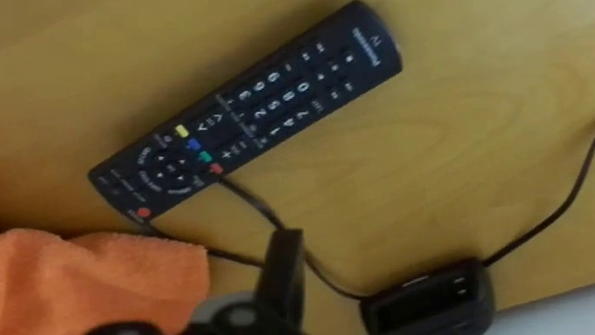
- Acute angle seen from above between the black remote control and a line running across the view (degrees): 35
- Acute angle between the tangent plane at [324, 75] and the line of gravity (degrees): 89
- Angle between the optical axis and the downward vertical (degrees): 34
